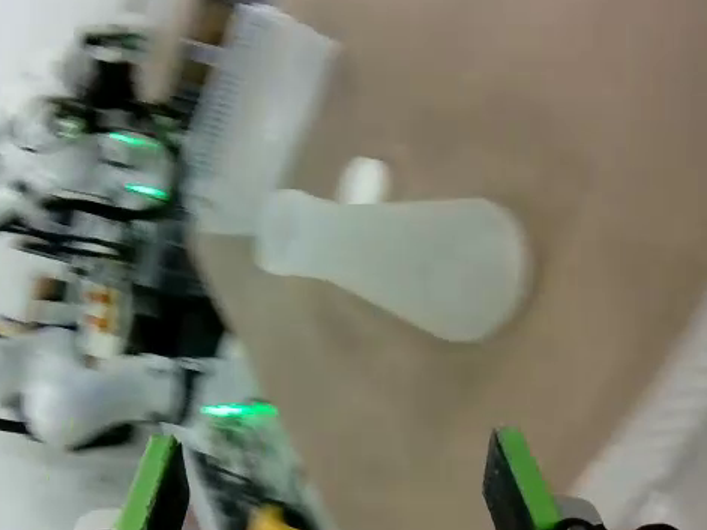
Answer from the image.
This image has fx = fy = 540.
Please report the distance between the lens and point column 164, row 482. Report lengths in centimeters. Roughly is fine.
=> About 11 centimeters.
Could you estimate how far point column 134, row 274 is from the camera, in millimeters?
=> About 1919 millimeters.
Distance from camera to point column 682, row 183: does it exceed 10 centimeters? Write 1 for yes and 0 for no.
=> 1
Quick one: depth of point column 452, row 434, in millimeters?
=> About 390 millimeters.
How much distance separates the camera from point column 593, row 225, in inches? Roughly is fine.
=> About 13 inches.
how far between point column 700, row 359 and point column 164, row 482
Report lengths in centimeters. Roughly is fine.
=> About 27 centimeters.
